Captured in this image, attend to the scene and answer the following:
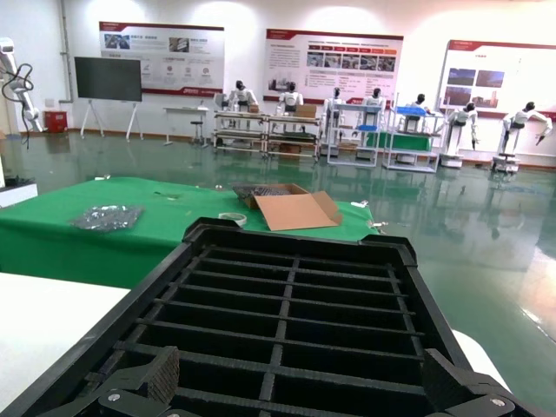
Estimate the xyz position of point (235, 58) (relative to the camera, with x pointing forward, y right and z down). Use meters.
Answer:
(6.803, -0.882, -3.053)

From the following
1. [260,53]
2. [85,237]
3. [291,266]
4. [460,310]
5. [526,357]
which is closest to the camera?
[291,266]

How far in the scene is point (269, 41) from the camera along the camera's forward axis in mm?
6592

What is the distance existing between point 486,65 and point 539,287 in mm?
4753

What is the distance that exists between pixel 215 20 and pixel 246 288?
745.0 cm

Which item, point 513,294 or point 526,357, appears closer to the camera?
point 526,357

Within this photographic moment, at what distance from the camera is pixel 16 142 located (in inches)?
227.59

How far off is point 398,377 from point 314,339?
0.298 ft

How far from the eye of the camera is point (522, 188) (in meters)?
5.548

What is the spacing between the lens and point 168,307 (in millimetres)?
386

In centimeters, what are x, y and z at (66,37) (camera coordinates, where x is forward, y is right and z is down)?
(677.1, -429.4, -348.3)

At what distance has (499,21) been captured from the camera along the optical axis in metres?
5.670

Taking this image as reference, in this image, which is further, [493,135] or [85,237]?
[493,135]

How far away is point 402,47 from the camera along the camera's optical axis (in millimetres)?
6065

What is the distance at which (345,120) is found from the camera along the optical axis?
6.406 m

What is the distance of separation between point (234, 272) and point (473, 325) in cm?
205.7

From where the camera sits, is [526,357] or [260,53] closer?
[526,357]

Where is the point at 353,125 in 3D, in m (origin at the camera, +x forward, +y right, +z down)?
(6.406, 1.379, -1.605)

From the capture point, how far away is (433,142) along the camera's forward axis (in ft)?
20.069

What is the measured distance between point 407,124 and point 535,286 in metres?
3.834

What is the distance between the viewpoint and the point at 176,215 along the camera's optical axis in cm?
111.0

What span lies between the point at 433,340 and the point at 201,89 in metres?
7.430

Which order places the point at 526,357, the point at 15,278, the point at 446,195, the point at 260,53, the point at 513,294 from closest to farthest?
1. the point at 15,278
2. the point at 526,357
3. the point at 513,294
4. the point at 446,195
5. the point at 260,53
